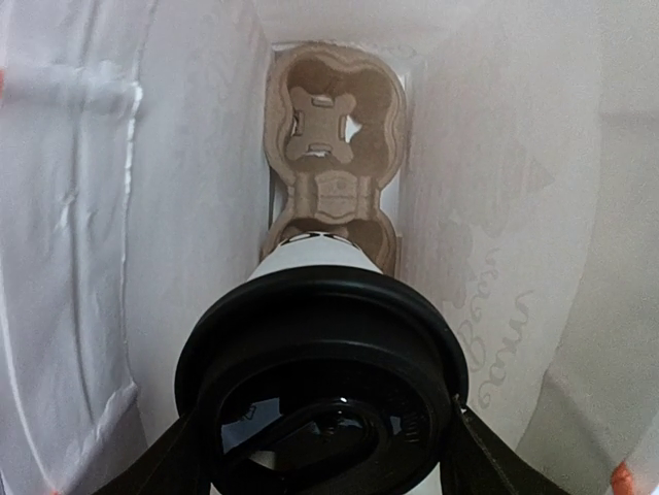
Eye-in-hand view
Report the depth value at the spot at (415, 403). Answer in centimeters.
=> 7.8 centimeters
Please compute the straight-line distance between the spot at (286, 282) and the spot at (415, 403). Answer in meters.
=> 0.043 meters
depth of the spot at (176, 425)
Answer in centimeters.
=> 7.5 centimeters
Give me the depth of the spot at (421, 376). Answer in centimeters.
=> 7.5 centimeters
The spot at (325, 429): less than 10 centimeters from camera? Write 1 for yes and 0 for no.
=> 1
